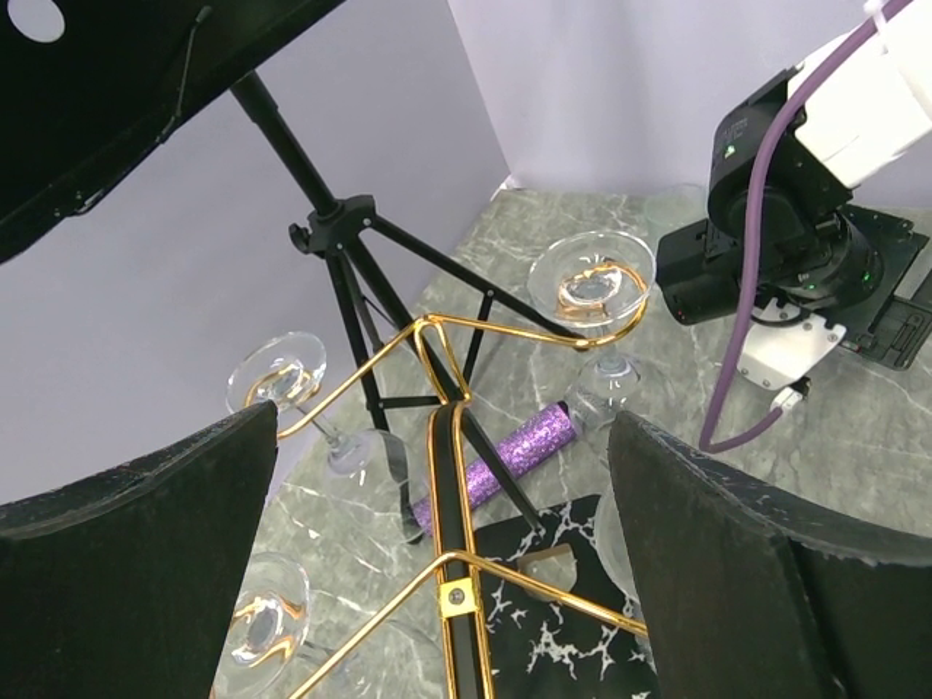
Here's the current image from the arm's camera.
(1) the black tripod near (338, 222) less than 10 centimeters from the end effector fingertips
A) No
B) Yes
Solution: A
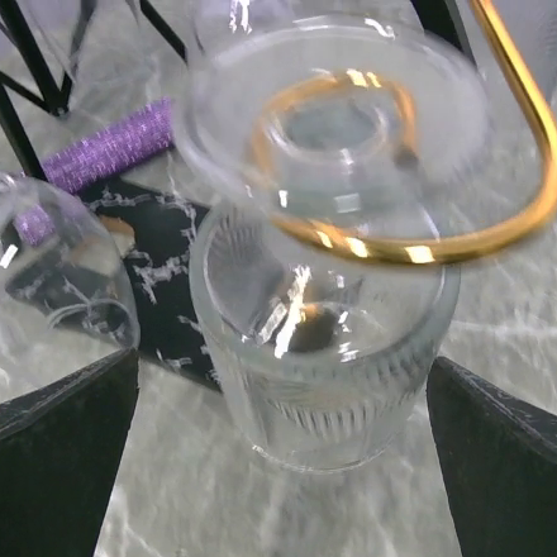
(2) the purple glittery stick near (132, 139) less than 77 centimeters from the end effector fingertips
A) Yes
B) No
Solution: A
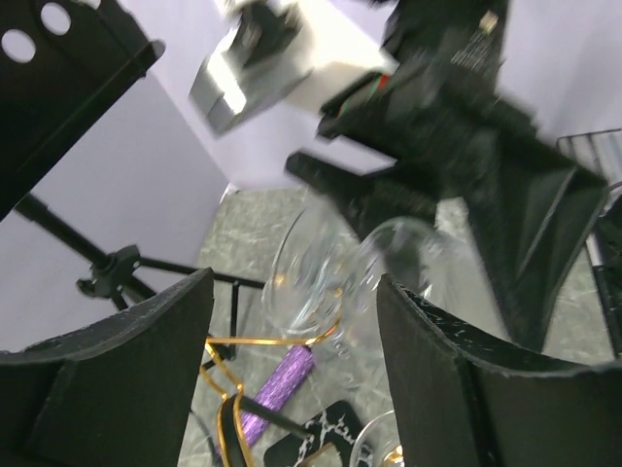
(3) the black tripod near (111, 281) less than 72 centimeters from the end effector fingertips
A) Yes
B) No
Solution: A
